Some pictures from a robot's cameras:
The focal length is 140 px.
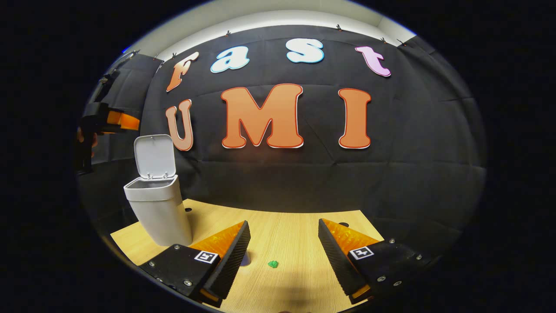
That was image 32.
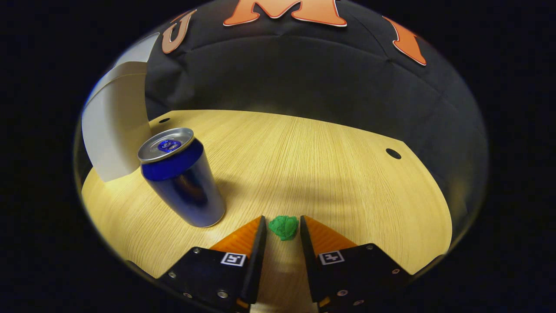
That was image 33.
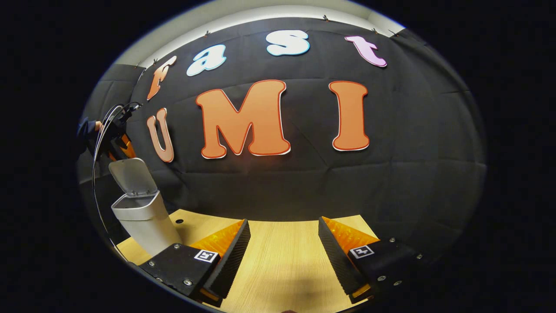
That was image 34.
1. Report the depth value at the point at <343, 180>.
0.530 m
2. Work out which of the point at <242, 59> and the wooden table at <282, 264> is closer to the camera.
the wooden table at <282, 264>
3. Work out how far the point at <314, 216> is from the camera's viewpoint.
0.602 m
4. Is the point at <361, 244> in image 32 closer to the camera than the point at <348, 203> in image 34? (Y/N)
Y
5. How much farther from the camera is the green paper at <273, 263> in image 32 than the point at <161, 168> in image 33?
0.253 m
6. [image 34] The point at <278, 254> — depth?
0.408 m
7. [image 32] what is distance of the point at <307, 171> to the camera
0.613 m
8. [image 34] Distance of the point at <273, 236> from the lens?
0.519 m
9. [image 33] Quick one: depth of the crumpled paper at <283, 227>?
0.130 m
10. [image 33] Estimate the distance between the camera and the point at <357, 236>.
0.136 m
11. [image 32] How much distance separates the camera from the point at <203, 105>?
0.577 m
